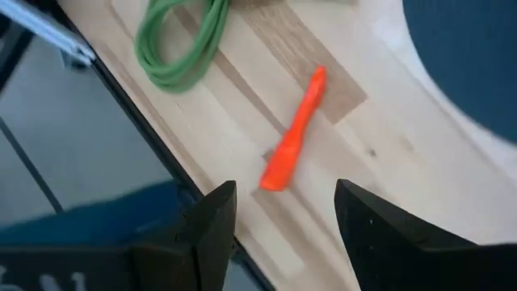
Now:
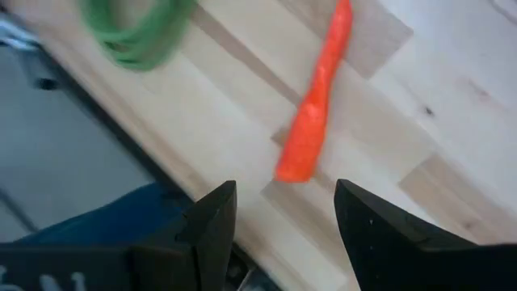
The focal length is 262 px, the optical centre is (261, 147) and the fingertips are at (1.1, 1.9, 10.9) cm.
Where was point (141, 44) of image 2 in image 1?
[177, 77]
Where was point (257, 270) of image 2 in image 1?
[239, 250]
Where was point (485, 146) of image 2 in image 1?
[409, 184]
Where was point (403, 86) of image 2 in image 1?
[357, 133]
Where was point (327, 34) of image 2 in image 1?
[308, 88]
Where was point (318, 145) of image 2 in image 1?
[292, 167]
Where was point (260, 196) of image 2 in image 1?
[250, 196]
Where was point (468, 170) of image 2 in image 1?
[396, 198]
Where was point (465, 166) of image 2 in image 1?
[394, 196]
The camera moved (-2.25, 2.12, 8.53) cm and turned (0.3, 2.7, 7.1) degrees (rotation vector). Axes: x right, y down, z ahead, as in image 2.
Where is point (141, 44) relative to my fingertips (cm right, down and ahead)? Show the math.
Match in image 1: (177, 77)
Lens distortion: small
Corrected for the turn = (177, 77) rotated by (-0.3, -2.7, -7.1) degrees = (155, 89)
Parallax in y = 89 - 44 = 45 px
Pixels from centre = 89 - 147 = -58 px
Depth = (focal length * move down - pixels from centre * move ahead) / parallax = (262 * 2.12 - (-58) * 8.53) / 45 = (555.44 - (-494.74)) / 45 = 1050.18 / 45 = 23.3 cm
Right of the camera = (x - centre x) * depth / focal length = (141 - 261) * 23.3 / 262 = -10.7 cm
Down from the camera = (y - centre y) * depth / focal length = (44 - 147) * 23.3 / 262 = -9.2 cm
Offset = (right, down, depth) - fingertips = (-10.7, -9.2, 23.3) - (1.1, 1.9, 10.9) = (-11.8, -11.1, 12.4) cm
Between the fingers? no
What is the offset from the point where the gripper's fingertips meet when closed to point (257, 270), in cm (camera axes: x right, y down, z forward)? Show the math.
Match in image 1: (239, 250)
Lens distortion: small
Corrected for the turn = (239, 250) rotated by (-0.3, -2.7, -7.1) degrees = (240, 255)
Parallax in x = 240 - 257 = -17 px
Pixels from centre = 240 - 261 = -21 px
Depth = (focal length * move right - pixels from centre * move ahead) / parallax = (262 * (-2.25) - (-21) * 8.53) / (-17) = (-589.5 - (-179.13)) / (-17) = -410.37 / (-17) = 24.1 cm
Right of the camera = (x - centre x) * depth / focal length = (257 - 261) * 24.1 / 262 = -0.4 cm
Down from the camera = (y - centre y) * depth / focal length = (270 - 147) * 24.1 / 262 = 11.3 cm
Offset = (right, down, depth) - fingertips = (-0.4, 11.3, 24.1) - (1.1, 1.9, 10.9) = (-1.5, 9.4, 13.2) cm
Between the fingers? no
